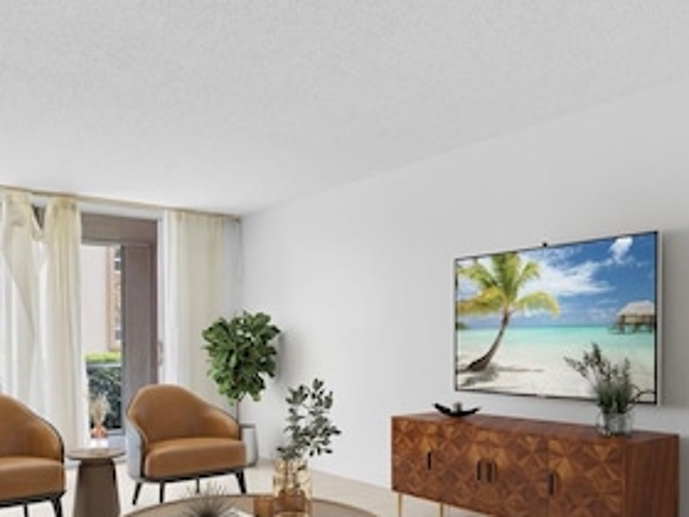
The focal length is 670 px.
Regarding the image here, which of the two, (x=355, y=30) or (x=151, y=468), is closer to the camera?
(x=355, y=30)

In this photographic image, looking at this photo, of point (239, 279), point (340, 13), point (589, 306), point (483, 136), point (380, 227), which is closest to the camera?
point (340, 13)

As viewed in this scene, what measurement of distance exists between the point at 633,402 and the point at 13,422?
3583 millimetres

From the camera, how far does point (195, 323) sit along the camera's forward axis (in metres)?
6.55

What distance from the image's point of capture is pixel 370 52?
10.9 ft

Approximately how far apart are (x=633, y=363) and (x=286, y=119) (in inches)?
94.9

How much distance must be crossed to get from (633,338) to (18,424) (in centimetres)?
361

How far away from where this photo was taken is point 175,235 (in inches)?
257

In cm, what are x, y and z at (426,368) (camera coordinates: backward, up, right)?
(-497, -84, 60)

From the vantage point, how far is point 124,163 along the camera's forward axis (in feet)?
16.3

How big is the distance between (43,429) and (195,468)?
39.8 inches

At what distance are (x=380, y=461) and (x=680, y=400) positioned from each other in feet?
8.01

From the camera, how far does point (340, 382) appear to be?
5.73 m

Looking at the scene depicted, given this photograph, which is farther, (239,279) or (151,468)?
(239,279)

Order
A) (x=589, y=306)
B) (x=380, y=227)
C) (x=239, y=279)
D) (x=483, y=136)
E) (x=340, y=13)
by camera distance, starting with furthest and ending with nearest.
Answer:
(x=239, y=279) > (x=380, y=227) > (x=483, y=136) > (x=589, y=306) > (x=340, y=13)

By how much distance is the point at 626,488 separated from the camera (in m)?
3.09

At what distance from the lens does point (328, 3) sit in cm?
286

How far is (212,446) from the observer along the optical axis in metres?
4.44

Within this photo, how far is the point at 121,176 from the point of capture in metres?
5.30

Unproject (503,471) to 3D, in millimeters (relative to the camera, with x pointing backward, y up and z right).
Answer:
(-3579, -1169, 851)

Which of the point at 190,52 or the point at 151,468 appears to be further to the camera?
the point at 151,468

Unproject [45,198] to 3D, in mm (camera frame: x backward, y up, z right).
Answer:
(-5775, 494, -2604)

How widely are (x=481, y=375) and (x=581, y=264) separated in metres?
0.98
